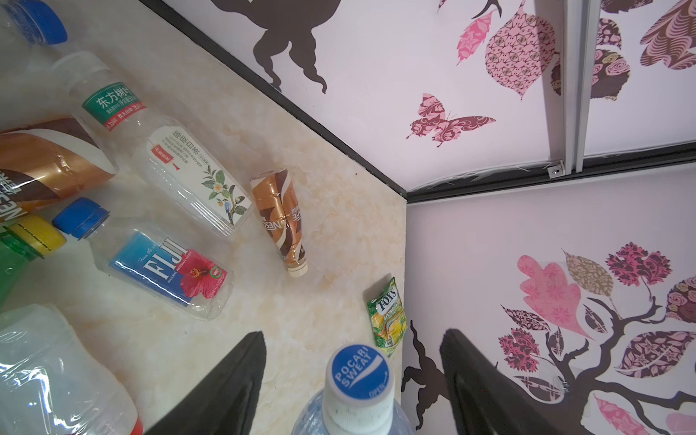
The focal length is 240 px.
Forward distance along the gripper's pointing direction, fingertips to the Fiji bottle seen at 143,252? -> 13.0 cm
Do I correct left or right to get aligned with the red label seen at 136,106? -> left
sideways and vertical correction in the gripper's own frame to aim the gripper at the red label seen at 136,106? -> left 21.1 cm; up 6.3 cm
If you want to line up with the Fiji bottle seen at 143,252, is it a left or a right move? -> left
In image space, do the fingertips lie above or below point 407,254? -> below
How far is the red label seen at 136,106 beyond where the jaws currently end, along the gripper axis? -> 19.8 cm
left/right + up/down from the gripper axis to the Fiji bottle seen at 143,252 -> left 19.7 cm; down 5.3 cm
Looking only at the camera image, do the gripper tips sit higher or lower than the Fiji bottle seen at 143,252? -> lower
